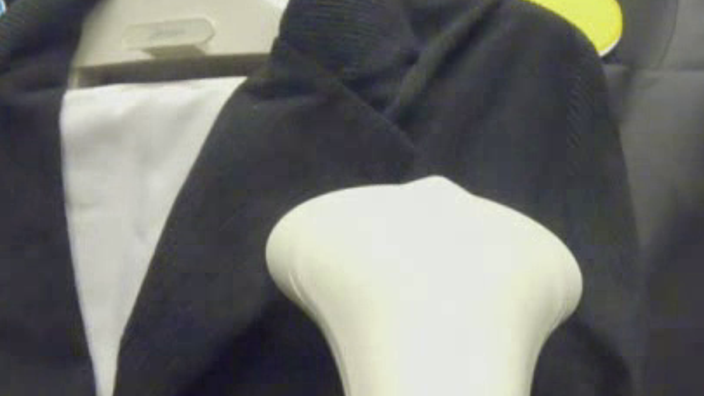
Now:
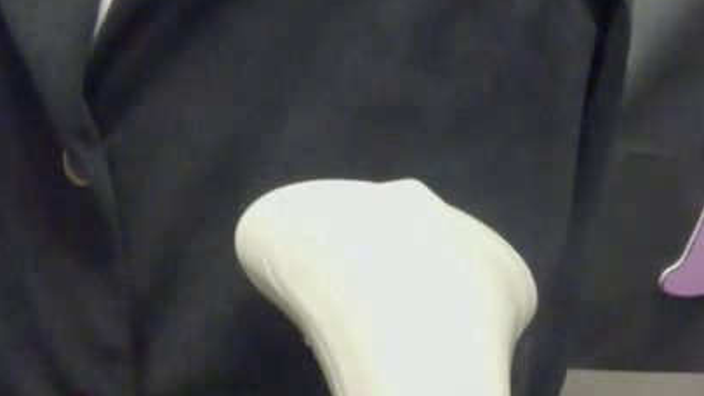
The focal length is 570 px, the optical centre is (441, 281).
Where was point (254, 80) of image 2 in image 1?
out of view
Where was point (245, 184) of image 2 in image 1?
out of view
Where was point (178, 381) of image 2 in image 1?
out of view
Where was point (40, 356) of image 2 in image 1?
out of view
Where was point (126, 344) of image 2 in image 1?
out of view
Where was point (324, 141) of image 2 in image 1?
out of view
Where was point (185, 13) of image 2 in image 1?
out of view
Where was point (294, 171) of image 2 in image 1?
out of view
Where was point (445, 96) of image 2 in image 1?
out of view
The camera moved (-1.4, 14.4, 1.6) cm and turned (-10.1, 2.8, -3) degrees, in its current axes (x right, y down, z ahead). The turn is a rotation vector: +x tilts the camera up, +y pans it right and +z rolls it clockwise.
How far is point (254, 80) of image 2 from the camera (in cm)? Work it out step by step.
Same point in image 1: out of view, so can't triangulate
Depth by eye ≈ 19.9 cm
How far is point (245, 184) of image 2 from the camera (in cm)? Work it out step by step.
Same point in image 1: out of view, so can't triangulate
Depth by eye ≈ 20.8 cm
